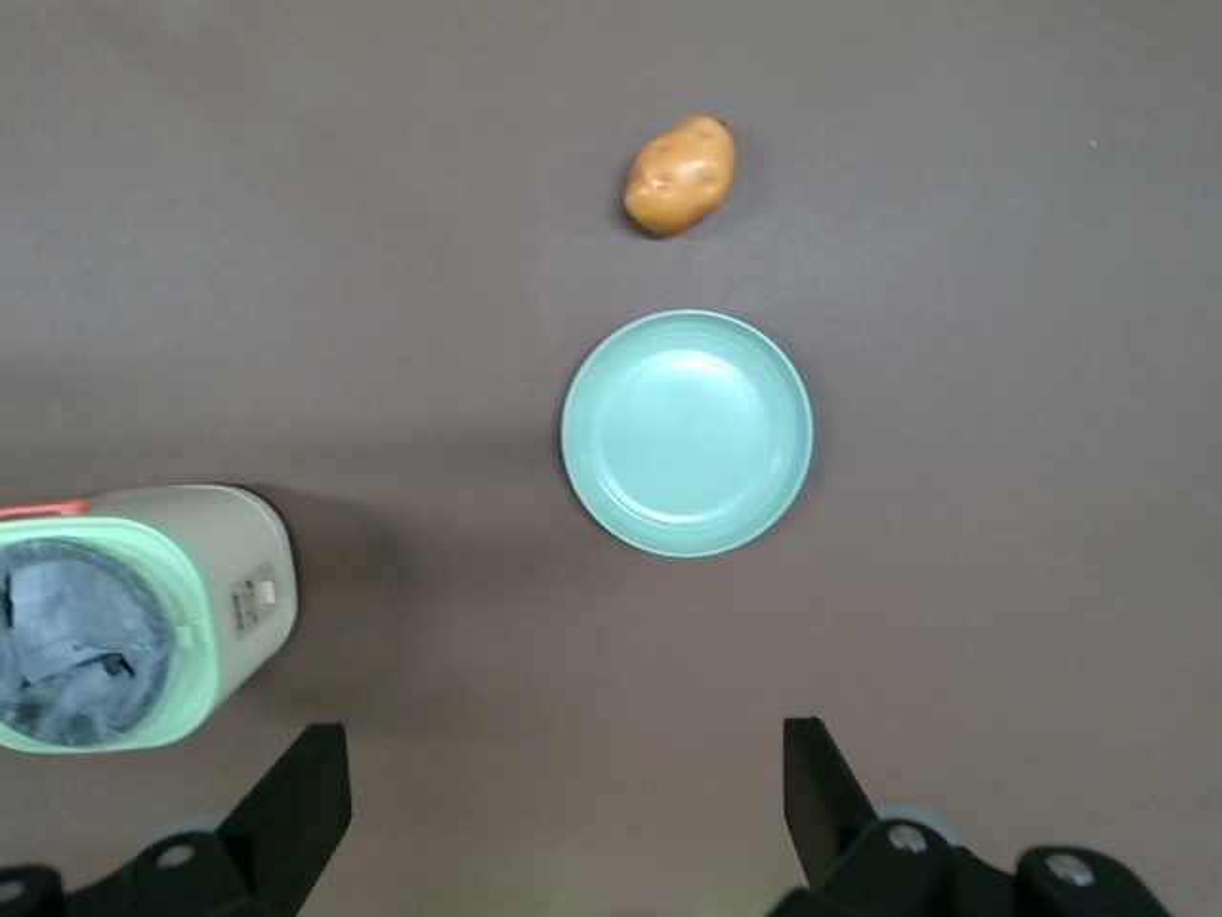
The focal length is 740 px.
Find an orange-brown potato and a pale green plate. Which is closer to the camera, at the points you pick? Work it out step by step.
Orange-brown potato: at (680, 176), depth ~ 52.6 cm
Pale green plate: at (688, 434), depth ~ 59.9 cm
Compare the depths: 52.6 < 59.9
Answer: orange-brown potato
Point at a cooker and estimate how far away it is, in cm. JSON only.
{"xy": [239, 574], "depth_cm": 52.7}
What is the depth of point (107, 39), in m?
0.57
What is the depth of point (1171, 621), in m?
0.62
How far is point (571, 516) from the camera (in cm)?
62.1
